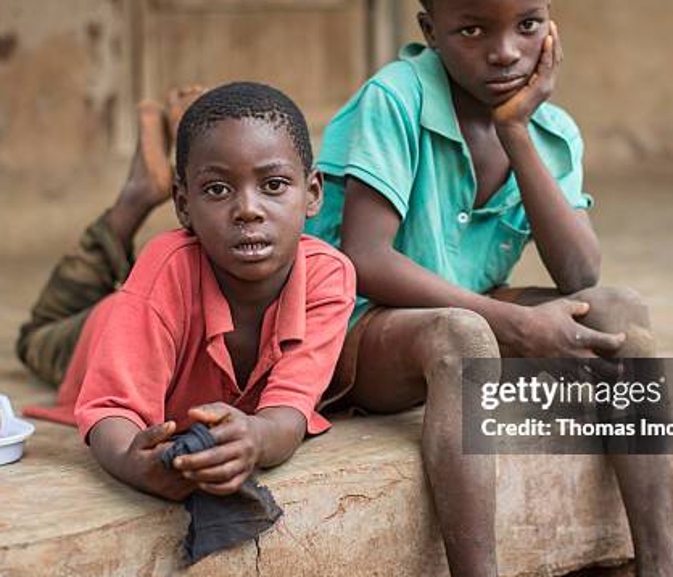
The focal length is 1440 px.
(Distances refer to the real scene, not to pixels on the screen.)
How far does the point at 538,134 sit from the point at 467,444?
72 cm

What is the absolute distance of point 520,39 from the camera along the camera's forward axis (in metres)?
2.66

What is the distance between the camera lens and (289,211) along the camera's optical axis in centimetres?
245

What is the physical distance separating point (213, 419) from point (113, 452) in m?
0.22

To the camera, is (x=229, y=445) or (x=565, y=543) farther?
(x=565, y=543)

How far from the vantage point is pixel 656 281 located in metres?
4.33

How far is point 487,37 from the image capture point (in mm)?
2664

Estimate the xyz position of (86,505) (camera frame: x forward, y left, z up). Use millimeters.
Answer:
(2343, 403, -349)

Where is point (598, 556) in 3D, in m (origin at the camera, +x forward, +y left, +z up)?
(2.89, -0.52, -0.54)

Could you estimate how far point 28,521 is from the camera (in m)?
2.27

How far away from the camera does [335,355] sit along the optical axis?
99.7 inches

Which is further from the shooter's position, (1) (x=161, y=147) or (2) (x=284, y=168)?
(1) (x=161, y=147)

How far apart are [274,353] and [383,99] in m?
0.56

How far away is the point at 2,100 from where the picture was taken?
16.0 ft

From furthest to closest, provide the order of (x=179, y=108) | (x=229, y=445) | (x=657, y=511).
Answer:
(x=179, y=108)
(x=657, y=511)
(x=229, y=445)

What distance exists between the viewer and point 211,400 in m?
2.55

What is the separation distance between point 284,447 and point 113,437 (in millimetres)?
280

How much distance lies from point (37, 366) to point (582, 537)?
1.29 meters

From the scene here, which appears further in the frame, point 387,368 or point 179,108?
point 179,108

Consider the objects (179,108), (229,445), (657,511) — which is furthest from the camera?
(179,108)

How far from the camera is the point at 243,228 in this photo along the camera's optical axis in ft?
7.88

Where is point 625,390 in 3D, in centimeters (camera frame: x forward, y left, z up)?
(268, -54, -19)

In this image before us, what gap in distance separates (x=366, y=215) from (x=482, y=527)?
2.02 ft
